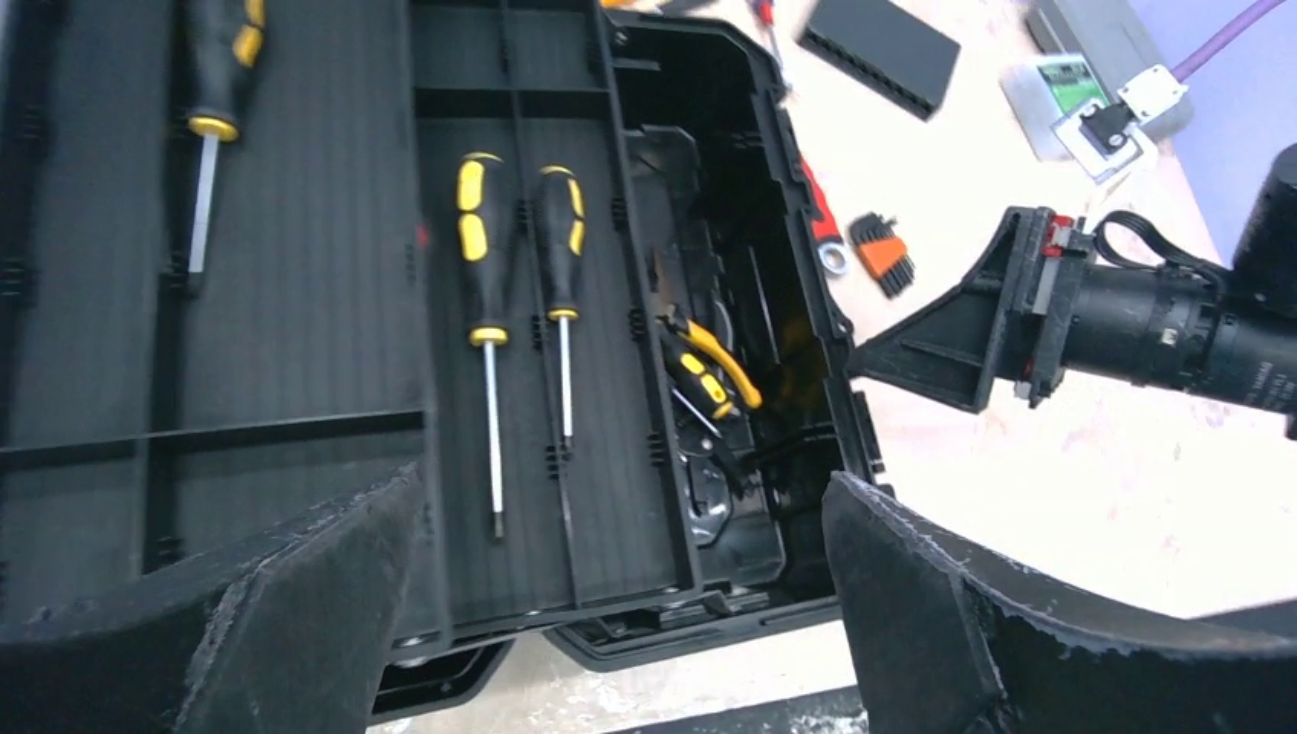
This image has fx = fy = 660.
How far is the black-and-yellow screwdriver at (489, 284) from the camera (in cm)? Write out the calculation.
Real size: about 17.3 cm
Opposite edges: (480, 151), (503, 487)
Size in the image = sqrt((503 - 480)^2 + (487 - 151)^2) = 337 px
Depth = focal length * real size / size in the image = 660 * 17.3 / 337 = 33.9 cm
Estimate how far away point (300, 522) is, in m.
0.105
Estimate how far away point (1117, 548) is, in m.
0.572
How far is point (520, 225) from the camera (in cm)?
34.7
